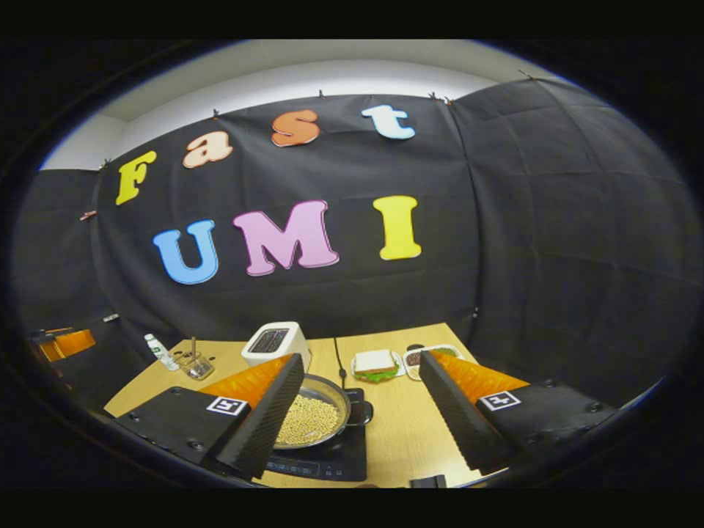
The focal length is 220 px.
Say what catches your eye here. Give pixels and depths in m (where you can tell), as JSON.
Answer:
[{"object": "pot", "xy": [316, 422], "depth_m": 0.313}, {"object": "sandwich", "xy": [375, 363], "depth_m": 0.495}, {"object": "dark handle", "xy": [360, 413], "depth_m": 0.334}, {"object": "induction cooktop", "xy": [334, 458]}, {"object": "toaster", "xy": [274, 340], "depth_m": 0.527}]

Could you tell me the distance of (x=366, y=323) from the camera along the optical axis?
85.8 cm

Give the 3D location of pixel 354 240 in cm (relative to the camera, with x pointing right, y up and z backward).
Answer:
(0.9, 9.5, -77.8)

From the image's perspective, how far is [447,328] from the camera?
686 mm

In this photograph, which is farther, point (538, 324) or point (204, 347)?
point (204, 347)

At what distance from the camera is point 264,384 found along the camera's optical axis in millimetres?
91

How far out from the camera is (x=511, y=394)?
0.056 metres

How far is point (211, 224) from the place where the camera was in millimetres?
723

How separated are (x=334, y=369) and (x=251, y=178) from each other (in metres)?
0.785

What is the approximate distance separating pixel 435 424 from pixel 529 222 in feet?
2.587

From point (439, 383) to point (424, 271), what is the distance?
77.0 cm

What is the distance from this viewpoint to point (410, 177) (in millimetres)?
739

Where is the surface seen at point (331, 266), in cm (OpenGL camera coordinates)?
(-7.2, -1.0, -79.4)

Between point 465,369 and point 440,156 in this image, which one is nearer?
point 465,369

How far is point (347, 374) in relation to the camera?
0.522m

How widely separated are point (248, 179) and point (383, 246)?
1.913 feet

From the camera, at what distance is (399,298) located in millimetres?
844

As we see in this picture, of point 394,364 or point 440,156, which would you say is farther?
point 440,156
